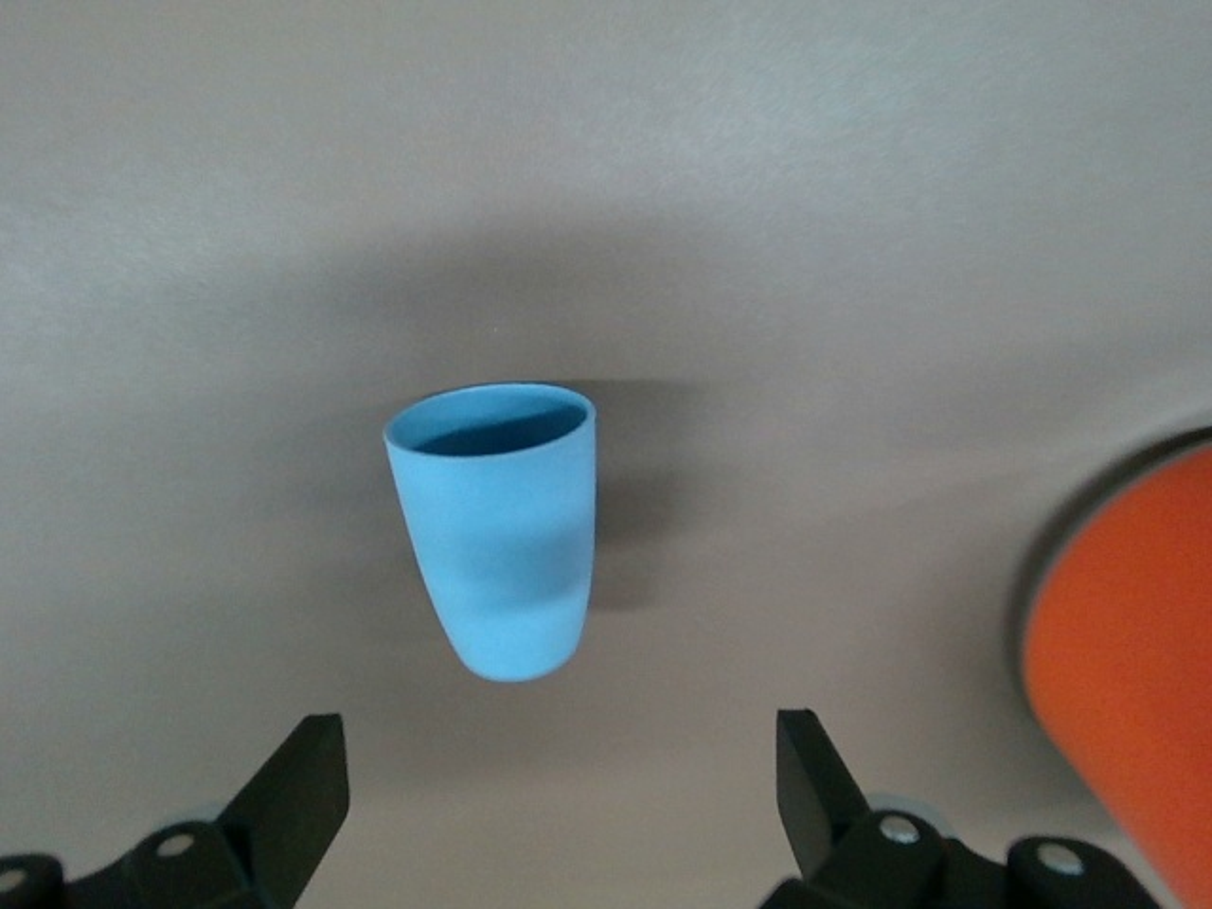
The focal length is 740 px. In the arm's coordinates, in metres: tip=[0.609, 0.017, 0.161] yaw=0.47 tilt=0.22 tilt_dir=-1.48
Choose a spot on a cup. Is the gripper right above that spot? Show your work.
Cup: pixel (500, 534)
Spot straight below the gripper: (612, 476)
Gap right in the picture ~ -0.033 m
Gap up in the picture ~ 0.003 m
Picture right, in the arm's axes = (cos(yaw), sin(yaw)) = (cos(0.47), sin(0.47)) = (0.892, 0.453)
Picture up, in the arm's axes = (-sin(yaw), cos(yaw)) = (-0.453, 0.892)
Move = gap right * picture right + gap up * picture up = -0.033 * (0.892, 0.453) + 0.003 * (-0.453, 0.892) = (-0.031, -0.012) m
Goal = tip + move = (0.609, 0.017) + (-0.031, -0.012) = (0.578, 0.005) m
Length of the move = sqrt((-0.031)**2 + (-0.012)**2) = 0.033 m
Lined up (within 0.02 m)? 0.033 >= 0.02, so no
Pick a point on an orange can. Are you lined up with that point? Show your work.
Orange can: pixel (1127, 701)
Spot straight below the gripper: (612, 476)
Gap right in the picture ~ 0.184 m
Gap up in the picture ~ -0.054 m
Picture right, in the arm's axes = (cos(yaw), sin(yaw)) = (cos(0.47), sin(0.47)) = (0.892, 0.453)
Picture up, in the arm's axes = (-sin(yaw), cos(yaw)) = (-0.453, 0.892)
Move = gap right * picture right + gap up * picture up = 0.184 * (0.892, 0.453) + (-0.054) * (-0.453, 0.892) = (0.189, 0.035) m
Goal = tip + move = (0.609, 0.017) + (0.189, 0.035) = (0.798, 0.052) m
Length of the move = sqrt(0.189**2 + 0.035**2) = 0.192 m
Lined up (within 0.02 m)? 0.192 >= 0.02, so no
